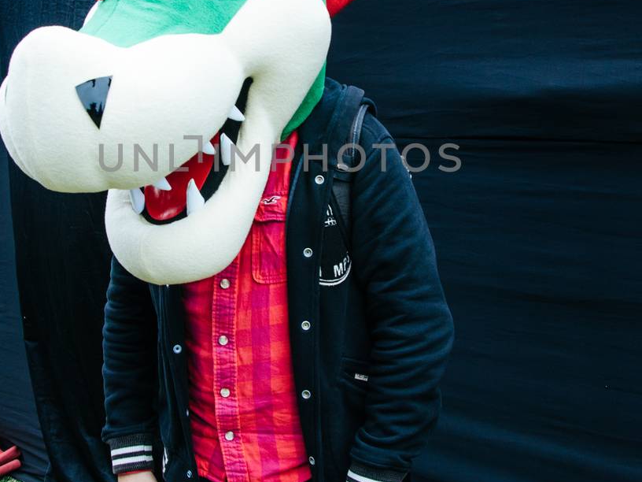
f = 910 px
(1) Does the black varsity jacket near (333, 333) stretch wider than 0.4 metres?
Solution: yes
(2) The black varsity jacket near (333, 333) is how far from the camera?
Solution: 1.33 metres
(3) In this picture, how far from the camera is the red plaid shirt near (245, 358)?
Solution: 1.35 metres
